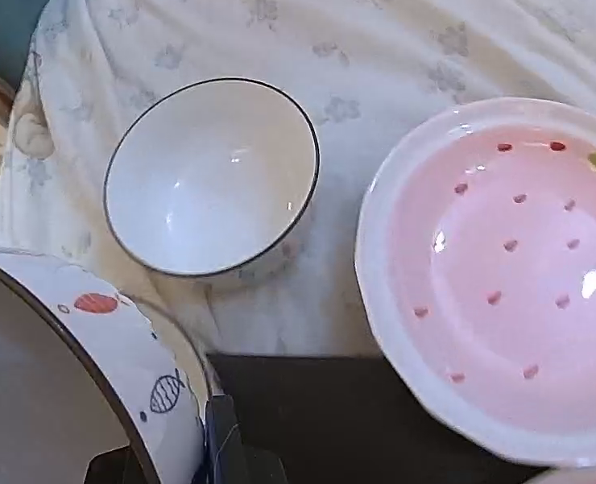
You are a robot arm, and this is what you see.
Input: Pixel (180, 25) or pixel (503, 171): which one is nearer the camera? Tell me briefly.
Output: Pixel (503, 171) is nearer.
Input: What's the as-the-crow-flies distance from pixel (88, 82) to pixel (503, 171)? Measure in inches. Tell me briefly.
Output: The distance is about 11.8 inches.
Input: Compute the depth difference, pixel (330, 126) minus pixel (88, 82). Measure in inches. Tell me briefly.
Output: That's about -1.9 inches.
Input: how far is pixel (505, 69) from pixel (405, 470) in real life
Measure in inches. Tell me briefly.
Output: They're about 9.4 inches apart.
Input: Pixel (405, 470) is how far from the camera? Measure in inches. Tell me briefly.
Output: Pixel (405, 470) sits about 8.3 inches away.
